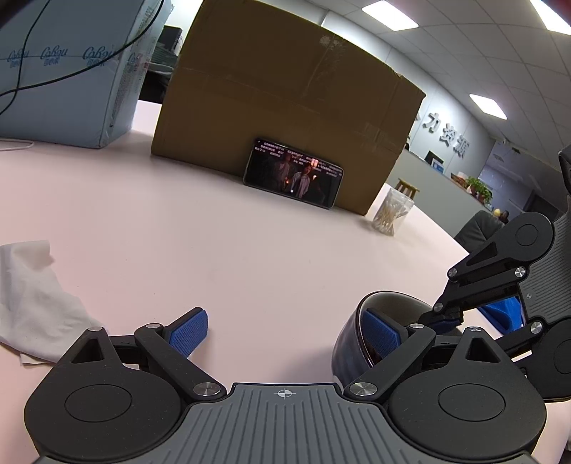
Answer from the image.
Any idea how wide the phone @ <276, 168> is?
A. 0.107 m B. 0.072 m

B.

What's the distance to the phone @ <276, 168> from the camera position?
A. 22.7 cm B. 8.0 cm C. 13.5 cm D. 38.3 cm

D.

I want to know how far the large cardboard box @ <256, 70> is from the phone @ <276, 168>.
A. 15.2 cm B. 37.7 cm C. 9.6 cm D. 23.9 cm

A.

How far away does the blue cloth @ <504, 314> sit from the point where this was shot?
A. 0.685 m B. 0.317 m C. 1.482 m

B.

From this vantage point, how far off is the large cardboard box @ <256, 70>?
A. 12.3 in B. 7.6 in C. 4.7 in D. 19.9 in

A.

